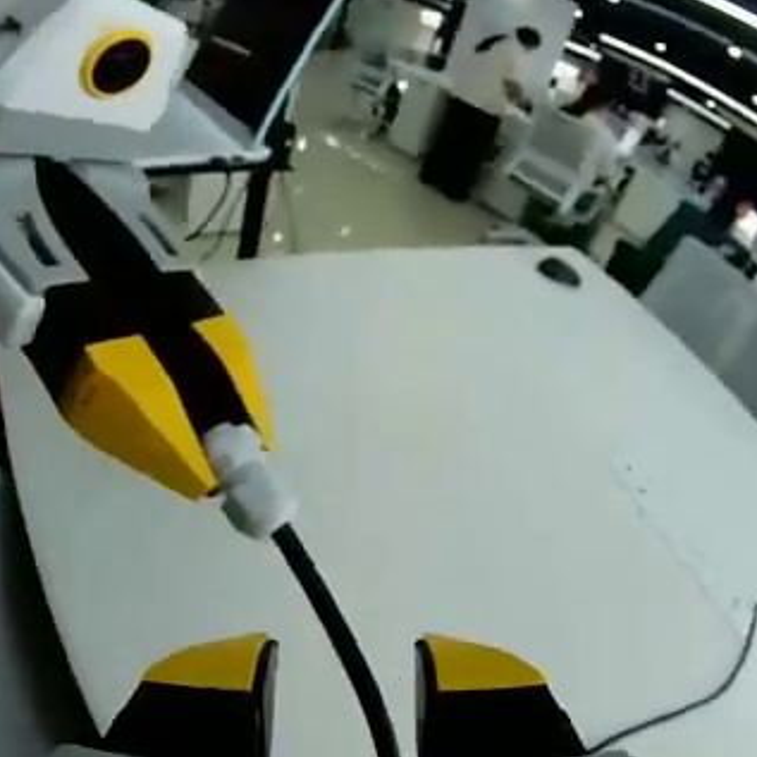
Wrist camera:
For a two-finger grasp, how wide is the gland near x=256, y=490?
0.7 inches
